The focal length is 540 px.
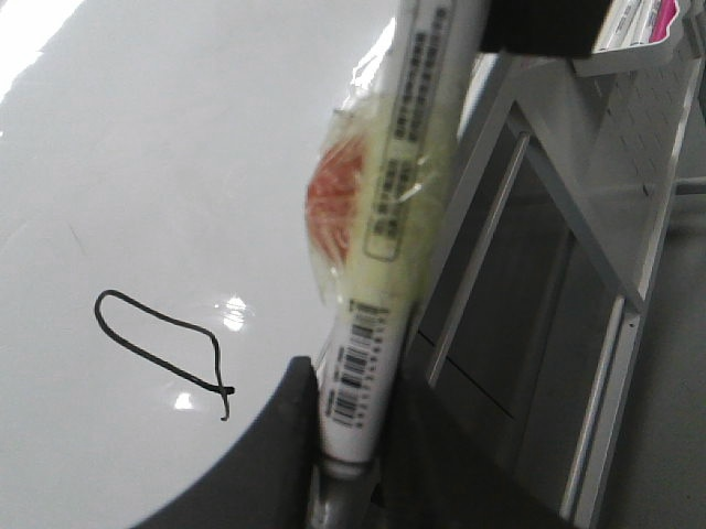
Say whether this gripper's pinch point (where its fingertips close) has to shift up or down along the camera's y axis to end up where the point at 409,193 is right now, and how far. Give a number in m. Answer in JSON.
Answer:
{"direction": "up", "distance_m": 0.041}

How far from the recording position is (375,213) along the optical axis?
0.302ft

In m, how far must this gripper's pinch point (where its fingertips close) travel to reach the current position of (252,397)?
0.15

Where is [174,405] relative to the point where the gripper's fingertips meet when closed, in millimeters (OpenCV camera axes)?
(-79, 40, 128)

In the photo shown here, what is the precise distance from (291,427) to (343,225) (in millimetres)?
34

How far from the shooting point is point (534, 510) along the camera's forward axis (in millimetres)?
66

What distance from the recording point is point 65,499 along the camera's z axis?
0.22m

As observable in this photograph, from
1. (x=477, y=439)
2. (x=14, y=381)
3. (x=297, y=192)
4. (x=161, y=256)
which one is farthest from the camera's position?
(x=477, y=439)

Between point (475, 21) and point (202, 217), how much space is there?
0.691 feet

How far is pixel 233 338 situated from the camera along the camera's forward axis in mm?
260

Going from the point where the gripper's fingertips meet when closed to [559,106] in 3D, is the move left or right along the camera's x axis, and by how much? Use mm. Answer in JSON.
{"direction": "right", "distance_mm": 191}

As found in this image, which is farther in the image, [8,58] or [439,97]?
[8,58]

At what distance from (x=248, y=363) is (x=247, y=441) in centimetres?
18.5

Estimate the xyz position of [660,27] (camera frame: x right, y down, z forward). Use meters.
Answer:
(0.274, -0.193, 0.492)

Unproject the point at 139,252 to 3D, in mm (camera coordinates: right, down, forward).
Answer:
(-101, 5, 259)

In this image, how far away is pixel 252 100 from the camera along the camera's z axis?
29.9 centimetres

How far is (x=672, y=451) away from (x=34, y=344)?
99.6 centimetres

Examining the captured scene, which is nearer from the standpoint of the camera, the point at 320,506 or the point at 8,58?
the point at 320,506

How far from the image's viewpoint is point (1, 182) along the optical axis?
25.0 centimetres

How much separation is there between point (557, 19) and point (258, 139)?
217mm

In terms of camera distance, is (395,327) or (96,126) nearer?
(395,327)

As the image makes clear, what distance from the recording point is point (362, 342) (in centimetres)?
9.5

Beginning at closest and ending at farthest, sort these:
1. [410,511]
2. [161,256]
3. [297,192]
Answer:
[410,511] < [161,256] < [297,192]

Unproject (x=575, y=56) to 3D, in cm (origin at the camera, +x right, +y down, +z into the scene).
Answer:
(4.1, -3.4, 10.1)

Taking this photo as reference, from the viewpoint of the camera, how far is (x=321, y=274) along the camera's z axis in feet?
0.33

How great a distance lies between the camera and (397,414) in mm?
92

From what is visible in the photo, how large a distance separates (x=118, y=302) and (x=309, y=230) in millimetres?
180
